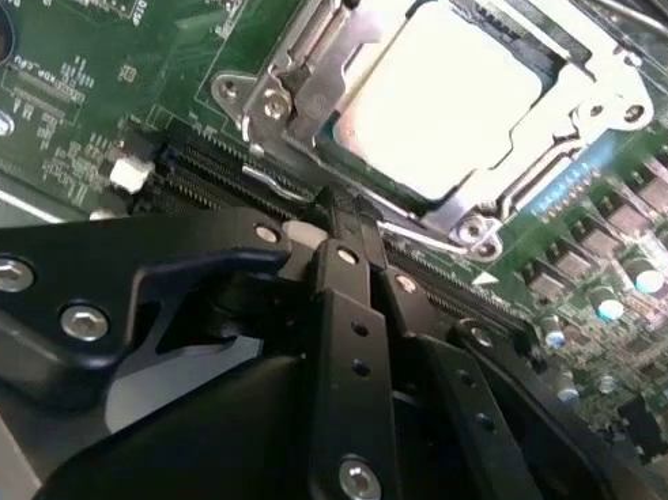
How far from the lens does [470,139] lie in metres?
0.146

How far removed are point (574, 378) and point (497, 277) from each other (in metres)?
0.063

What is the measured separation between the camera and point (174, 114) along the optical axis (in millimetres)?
150

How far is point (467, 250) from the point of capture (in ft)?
0.568

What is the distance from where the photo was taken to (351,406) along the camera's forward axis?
0.074 m

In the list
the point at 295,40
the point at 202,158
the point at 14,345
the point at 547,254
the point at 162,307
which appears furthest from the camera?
the point at 547,254

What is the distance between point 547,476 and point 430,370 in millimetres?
29

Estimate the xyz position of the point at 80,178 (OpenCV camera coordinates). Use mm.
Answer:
(-79, -22, 163)

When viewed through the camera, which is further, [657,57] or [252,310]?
[657,57]

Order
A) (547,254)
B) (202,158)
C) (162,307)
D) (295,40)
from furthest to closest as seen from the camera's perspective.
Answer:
(547,254)
(202,158)
(295,40)
(162,307)

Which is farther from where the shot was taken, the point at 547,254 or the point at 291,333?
the point at 547,254

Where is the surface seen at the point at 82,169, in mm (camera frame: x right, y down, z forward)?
(-77, -25, 161)

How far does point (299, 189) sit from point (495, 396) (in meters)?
0.085

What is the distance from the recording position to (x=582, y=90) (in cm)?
13.8

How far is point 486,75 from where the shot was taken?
0.135 m

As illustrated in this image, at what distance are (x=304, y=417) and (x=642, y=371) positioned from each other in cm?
18.3

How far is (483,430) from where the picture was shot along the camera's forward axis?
0.271 feet

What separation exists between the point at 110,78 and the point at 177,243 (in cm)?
7.7

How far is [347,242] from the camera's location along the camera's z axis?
13.5 centimetres

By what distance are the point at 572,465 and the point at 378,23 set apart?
10.2 centimetres

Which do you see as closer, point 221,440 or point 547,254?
point 221,440

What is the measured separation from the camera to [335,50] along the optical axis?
13.3 centimetres

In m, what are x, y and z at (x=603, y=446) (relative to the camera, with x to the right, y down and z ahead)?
(0.049, 0.036, 0.100)
